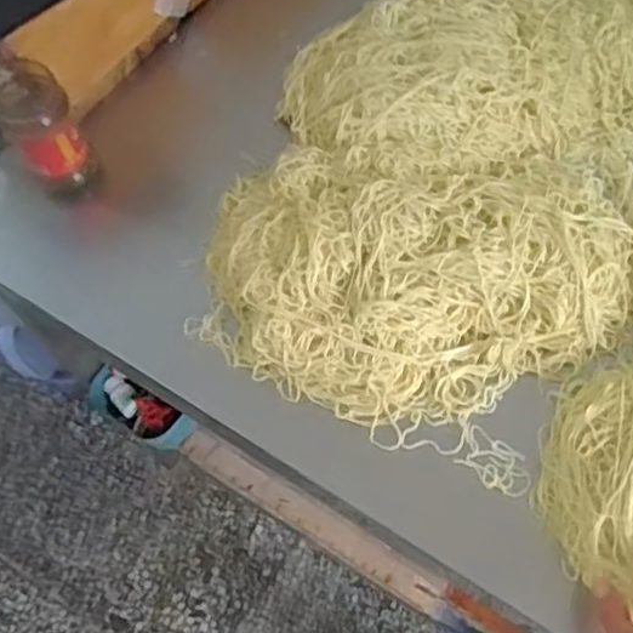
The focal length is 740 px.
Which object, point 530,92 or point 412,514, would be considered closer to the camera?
point 530,92

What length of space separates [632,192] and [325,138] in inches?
12.35

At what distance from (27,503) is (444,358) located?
108.1 cm

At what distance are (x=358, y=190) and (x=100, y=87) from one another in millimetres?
317

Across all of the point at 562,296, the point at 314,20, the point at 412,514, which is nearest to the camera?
the point at 562,296

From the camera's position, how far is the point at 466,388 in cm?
66.0

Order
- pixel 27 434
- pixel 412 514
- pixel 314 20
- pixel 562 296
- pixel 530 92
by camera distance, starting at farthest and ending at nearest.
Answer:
pixel 27 434 → pixel 314 20 → pixel 412 514 → pixel 530 92 → pixel 562 296

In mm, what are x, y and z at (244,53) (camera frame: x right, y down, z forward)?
(-82, -312, 934)

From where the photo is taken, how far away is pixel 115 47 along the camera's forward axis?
821 mm

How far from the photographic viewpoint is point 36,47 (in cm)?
74.8

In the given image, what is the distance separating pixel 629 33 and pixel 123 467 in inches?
45.42

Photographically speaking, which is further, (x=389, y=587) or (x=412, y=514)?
(x=389, y=587)

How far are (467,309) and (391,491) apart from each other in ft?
1.063

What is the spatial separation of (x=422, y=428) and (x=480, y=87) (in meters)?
0.344

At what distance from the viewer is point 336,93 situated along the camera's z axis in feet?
2.494

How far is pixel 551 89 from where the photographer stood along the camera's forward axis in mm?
754

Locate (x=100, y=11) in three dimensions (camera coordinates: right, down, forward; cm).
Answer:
(-20.6, -29.4, 78.0)

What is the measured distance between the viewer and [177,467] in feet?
4.799

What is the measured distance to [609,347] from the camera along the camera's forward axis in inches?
25.58

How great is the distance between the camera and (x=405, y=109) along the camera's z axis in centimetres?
73.1

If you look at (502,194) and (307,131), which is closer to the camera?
(502,194)

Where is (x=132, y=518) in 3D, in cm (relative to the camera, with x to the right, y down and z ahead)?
(-34.4, 38.4, 142.2)

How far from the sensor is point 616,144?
2.475 ft
